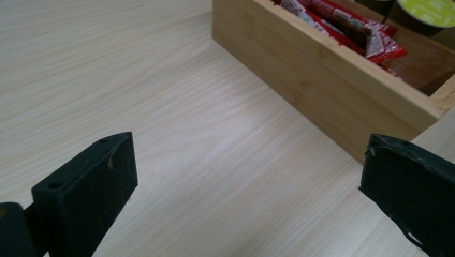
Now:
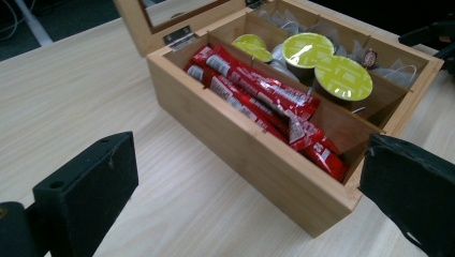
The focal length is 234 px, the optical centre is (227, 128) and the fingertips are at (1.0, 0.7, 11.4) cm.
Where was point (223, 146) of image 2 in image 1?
[283, 71]
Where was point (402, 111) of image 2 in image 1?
out of view
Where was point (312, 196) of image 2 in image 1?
[387, 111]
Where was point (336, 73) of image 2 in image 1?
[421, 0]
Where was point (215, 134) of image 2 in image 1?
[275, 58]
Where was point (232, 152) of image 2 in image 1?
[292, 77]
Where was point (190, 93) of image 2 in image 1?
[258, 8]
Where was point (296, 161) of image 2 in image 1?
[375, 71]
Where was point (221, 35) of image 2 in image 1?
out of view
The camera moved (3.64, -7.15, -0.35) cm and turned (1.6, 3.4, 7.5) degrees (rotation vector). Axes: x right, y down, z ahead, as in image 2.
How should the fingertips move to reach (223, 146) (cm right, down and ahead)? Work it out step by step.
In image 1: (283, 71)
Lens distortion: small
Without the rotation = (283, 71) rotated by (-1.6, -3.4, -7.5) degrees = (261, 73)
Shift in y = 73 - 146 = -73 px
Pixels from centre = 73 - 128 = -55 px
Depth = (focal length * move down - pixels from centre * move ahead) / shift = (234 * (-7.15) - (-55) * (-0.35)) / (-73) = (-1673.1 - 19.25) / (-73) = -1692.35 / (-73) = 23.2 cm
Right of the camera = (x - centre x) * depth / focal length = (223 - 227) * 23.2 / 234 = -0.4 cm
Down from the camera = (y - centre y) * depth / focal length = (146 - 128) * 23.2 / 234 = 1.8 cm
From the fingertips = (right, down, depth) - fingertips = (-0.4, 1.8, 23.2) - (1.0, 0.7, 11.4) = (-1.4, 1.1, 11.8) cm
If I closed now, would that point be between the fingertips? no
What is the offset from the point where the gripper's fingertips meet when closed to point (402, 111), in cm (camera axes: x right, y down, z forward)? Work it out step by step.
In image 1: out of view, so can't triangulate
Estimated depth: about 20.3 cm
Right of the camera: about 15.4 cm
Down from the camera: about -1.5 cm
From the fingertips = (right, down, depth) - fingertips = (15.4, -1.5, 20.3) - (1.0, 0.7, 11.4) = (14.4, -2.2, 8.9) cm
If I closed now, would that point be between the fingertips? no
